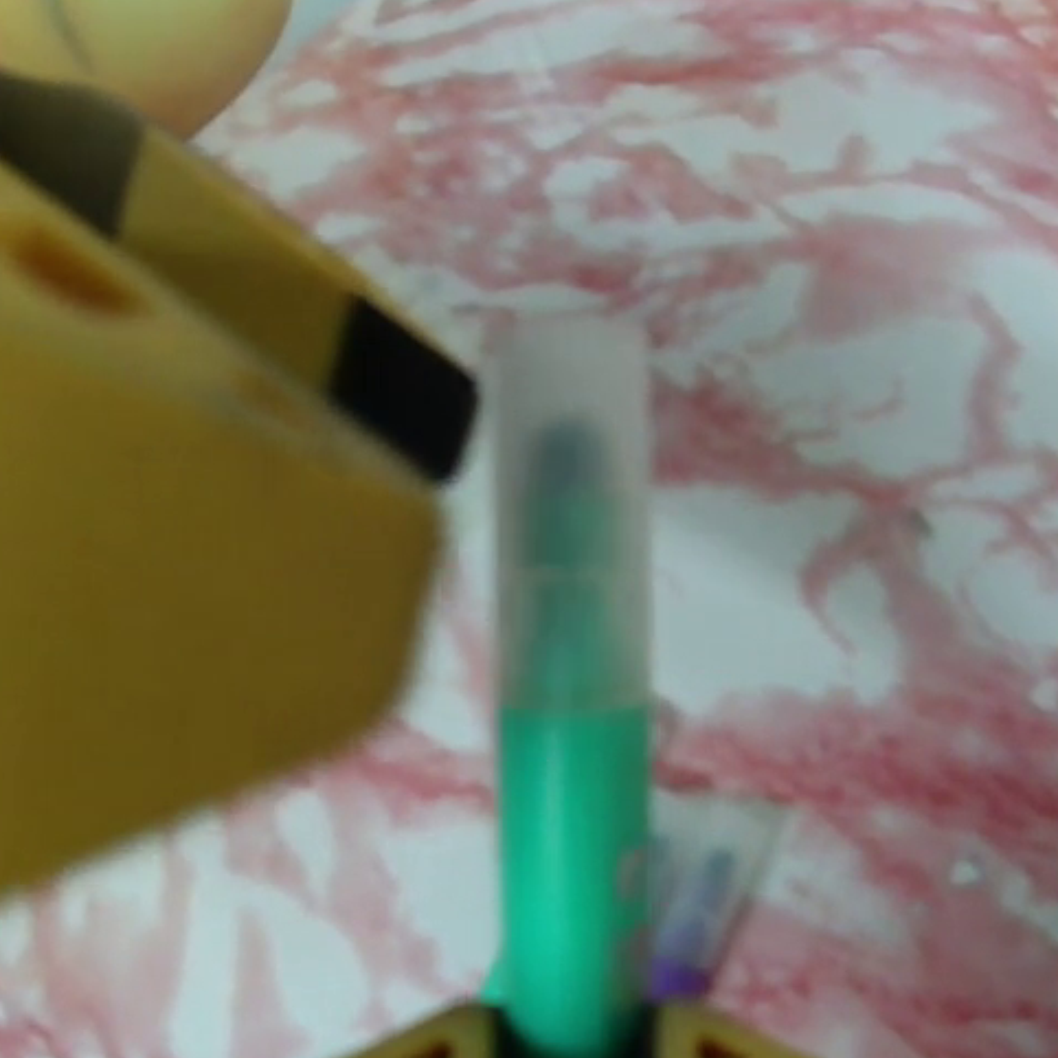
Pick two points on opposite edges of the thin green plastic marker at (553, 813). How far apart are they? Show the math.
Actual size: about 1.4 cm
Edges: (501, 814), (648, 812)
Apparent size = sqrt((648 - 501)^2 + (814 - 812)^2) = 147 px
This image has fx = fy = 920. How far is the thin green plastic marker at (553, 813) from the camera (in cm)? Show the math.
Depth = focal length * actual size / apparent size = 920 * 1.4 / 147 = 8.8 cm
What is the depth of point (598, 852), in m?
0.08
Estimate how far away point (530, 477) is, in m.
0.08
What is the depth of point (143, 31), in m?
0.45
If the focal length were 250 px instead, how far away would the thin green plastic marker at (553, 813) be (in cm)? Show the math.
Depth = focal length * actual size / apparent size = 250 * 1.4 / 147 = 2.4 cm
